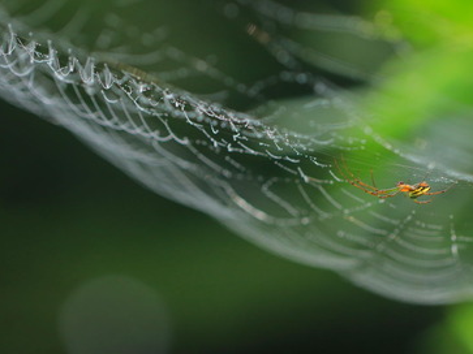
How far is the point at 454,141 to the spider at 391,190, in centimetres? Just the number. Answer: 1.6
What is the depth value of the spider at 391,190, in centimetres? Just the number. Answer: 24.6
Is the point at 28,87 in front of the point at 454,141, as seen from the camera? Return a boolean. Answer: False
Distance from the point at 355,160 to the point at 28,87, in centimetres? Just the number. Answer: 10.1
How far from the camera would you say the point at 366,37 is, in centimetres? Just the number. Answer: 29.9
